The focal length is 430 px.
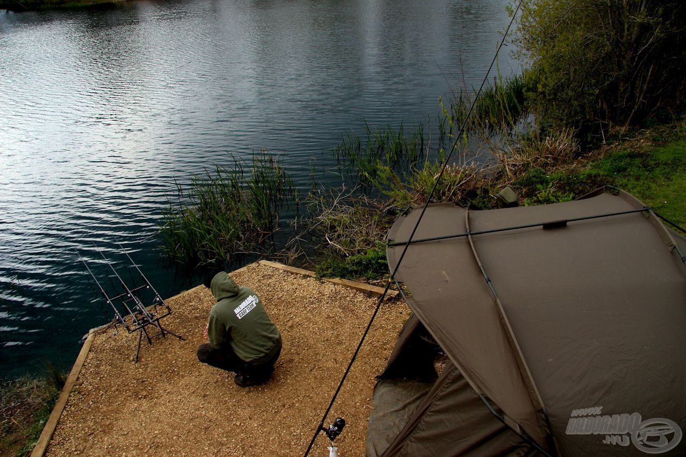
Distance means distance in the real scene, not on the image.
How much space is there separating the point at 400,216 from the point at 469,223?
1.35m

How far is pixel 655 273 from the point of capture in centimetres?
369

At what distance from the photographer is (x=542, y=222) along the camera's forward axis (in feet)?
14.9

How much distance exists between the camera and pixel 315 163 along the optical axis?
15.4 meters

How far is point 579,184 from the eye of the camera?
34.4 ft

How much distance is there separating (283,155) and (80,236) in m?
7.10

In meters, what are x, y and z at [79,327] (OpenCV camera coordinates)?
(-5.69, 2.13, 9.30)

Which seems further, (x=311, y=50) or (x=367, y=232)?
(x=311, y=50)

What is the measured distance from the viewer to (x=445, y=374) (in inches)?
168

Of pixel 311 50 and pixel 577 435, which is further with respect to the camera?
pixel 311 50

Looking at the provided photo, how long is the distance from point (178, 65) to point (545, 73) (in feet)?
73.7

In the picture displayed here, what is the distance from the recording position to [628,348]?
3.28 m

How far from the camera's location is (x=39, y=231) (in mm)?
12750

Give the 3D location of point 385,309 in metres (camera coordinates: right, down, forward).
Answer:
(0.73, 1.39, 7.40)

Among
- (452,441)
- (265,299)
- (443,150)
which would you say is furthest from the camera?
(443,150)

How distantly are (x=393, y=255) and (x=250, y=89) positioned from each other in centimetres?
2033

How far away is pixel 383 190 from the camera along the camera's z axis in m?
12.0

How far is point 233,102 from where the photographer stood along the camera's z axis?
2141cm

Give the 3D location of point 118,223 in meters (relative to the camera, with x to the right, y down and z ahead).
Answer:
(-6.69, -0.16, 12.84)

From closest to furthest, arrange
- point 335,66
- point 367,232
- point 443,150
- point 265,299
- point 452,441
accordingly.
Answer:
1. point 452,441
2. point 265,299
3. point 367,232
4. point 443,150
5. point 335,66

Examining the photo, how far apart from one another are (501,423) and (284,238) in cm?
880

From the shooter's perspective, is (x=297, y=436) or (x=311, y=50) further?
(x=311, y=50)

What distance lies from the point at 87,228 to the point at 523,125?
15.3 metres
